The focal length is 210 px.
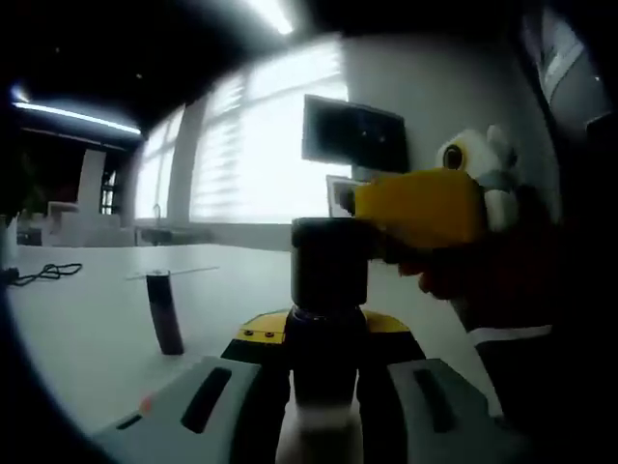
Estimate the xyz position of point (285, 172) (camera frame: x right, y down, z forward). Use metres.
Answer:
(-0.233, -0.397, 1.525)

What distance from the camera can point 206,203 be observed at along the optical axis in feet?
6.195

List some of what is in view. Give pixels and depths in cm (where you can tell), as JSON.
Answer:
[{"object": "small dark cylindrical cosmetic bottle", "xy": [326, 362], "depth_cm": 8.0}, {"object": "white table", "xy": [87, 328]}]

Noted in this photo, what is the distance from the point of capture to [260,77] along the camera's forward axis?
172.5 centimetres

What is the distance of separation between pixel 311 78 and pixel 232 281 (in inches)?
69.50

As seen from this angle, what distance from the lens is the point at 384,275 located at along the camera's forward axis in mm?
534

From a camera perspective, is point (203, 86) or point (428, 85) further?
point (203, 86)

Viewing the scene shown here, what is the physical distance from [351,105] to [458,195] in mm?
1124

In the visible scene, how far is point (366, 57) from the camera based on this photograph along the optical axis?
127.1 centimetres

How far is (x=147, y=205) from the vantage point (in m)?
2.550

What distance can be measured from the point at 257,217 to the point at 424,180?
5.321ft

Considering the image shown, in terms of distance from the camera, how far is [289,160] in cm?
151.8

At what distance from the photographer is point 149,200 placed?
8.295 ft

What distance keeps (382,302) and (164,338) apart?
328mm

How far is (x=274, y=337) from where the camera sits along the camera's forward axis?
83 millimetres

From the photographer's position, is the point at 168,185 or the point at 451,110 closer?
the point at 451,110

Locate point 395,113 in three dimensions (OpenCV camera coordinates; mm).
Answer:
(542, -754, 1175)
